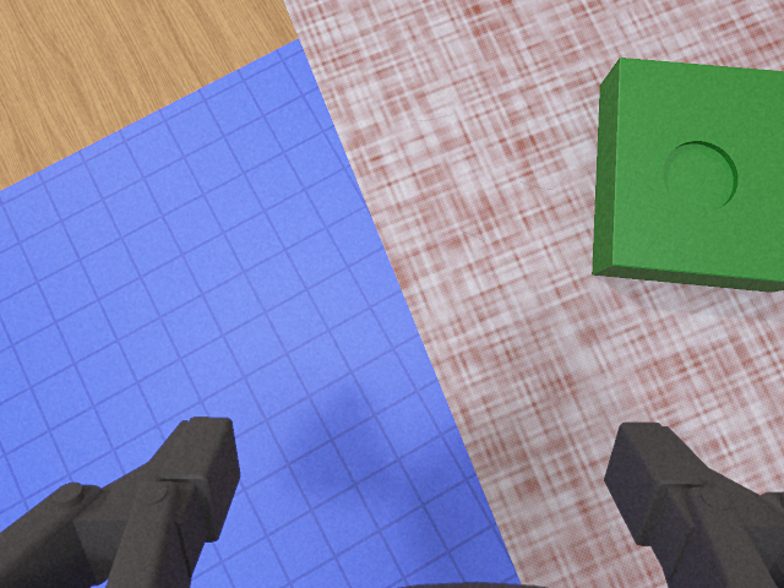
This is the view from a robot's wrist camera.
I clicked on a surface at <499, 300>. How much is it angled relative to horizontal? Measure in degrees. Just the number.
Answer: 0
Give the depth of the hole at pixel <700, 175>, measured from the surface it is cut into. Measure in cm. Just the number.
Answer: 0.3
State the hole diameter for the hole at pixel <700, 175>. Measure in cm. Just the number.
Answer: 3.2
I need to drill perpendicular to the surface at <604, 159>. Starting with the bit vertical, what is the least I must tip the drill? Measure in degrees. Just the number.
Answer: 90
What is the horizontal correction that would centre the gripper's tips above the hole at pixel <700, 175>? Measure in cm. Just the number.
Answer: 16.0
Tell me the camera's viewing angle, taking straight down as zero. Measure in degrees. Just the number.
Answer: 9
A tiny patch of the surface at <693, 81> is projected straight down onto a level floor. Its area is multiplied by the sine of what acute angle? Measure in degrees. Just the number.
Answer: 90
